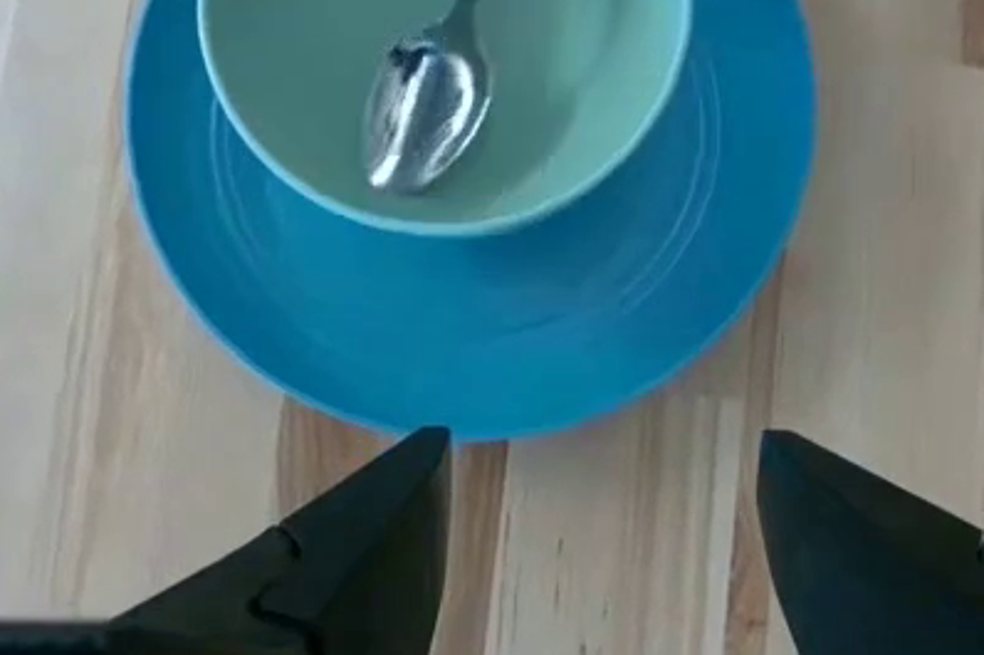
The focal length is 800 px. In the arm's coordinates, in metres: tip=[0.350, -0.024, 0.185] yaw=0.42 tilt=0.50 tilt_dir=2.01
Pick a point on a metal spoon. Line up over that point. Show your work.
Metal spoon: at (428, 102)
Where the gripper would land: (583, 463)
Gap right in the picture ~ -0.054 m
Gap up in the picture ~ 0.125 m
Picture right, in the arm's axes = (cos(yaw), sin(yaw)) = (cos(0.42), sin(0.42)) = (0.913, 0.408)
Picture up, in the arm's axes = (-sin(yaw), cos(yaw)) = (-0.408, 0.913)
Move = gap right * picture right + gap up * picture up = -0.054 * (0.913, 0.408) + 0.125 * (-0.408, 0.913) = (-0.100, 0.092) m
Goal = tip + move = (0.350, -0.024) + (-0.100, 0.092) = (0.250, 0.068) m
Distance to move = sqrt((-0.100)**2 + 0.092**2) = 0.136 m
Lined up already (within 0.02 m)? 0.136 >= 0.02, so no
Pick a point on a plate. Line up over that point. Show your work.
Plate: at (495, 337)
Where the gripper would land: (583, 463)
Gap right in the picture ~ -0.033 m
Gap up in the picture ~ 0.047 m
Picture right, in the arm's axes = (cos(yaw), sin(yaw)) = (cos(0.42), sin(0.42)) = (0.913, 0.408)
Picture up, in the arm's axes = (-sin(yaw), cos(yaw)) = (-0.408, 0.913)
Move = gap right * picture right + gap up * picture up = -0.033 * (0.913, 0.408) + 0.047 * (-0.408, 0.913) = (-0.049, 0.029) m
Goal = tip + move = (0.350, -0.024) + (-0.049, 0.029) = (0.301, 0.005) m
Distance to move = sqrt((-0.049)**2 + 0.029**2) = 0.057 m
Lined up already (within 0.02 m)? 0.057 >= 0.02, so no
